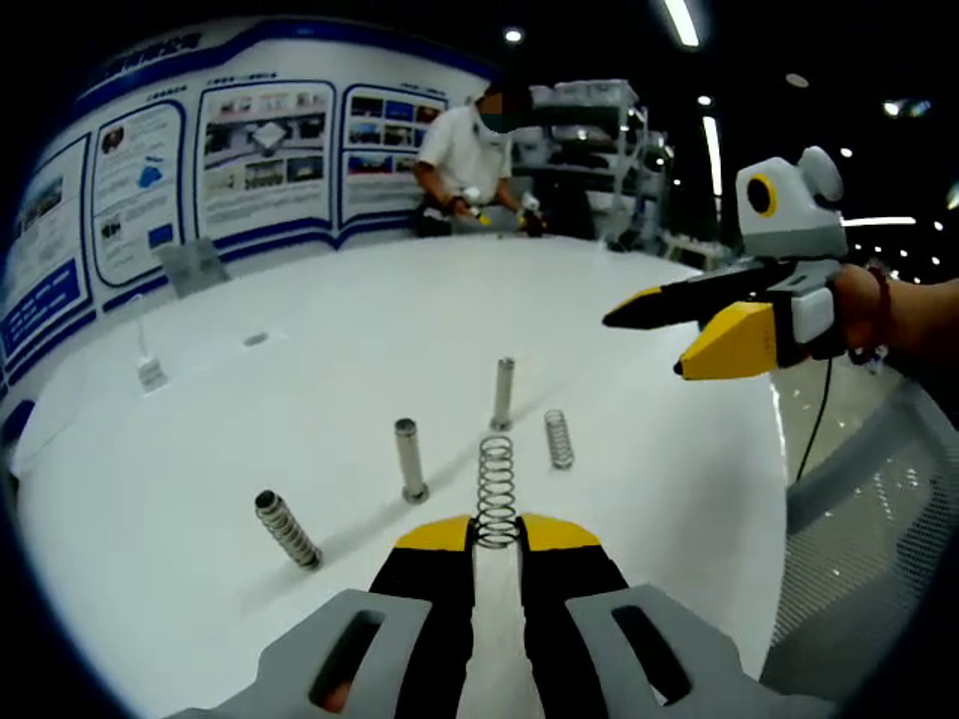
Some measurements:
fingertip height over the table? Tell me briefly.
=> The fingertips are 5.7 cm off the table.
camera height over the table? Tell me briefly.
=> The camera is 16.5 cm above the table.
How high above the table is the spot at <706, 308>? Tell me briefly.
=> Measured up from the table, the spot at <706, 308> is at 12.0 cm.
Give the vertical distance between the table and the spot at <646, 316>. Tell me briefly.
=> Relative to the table, the height of the spot at <646, 316> is 10.6 cm.
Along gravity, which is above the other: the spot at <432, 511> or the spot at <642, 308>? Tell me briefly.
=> Of the spot at <432, 511> and the spot at <642, 308>, the spot at <642, 308> is higher.
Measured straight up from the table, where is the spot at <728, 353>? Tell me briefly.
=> The spot at <728, 353> is 12.6 cm above the table.
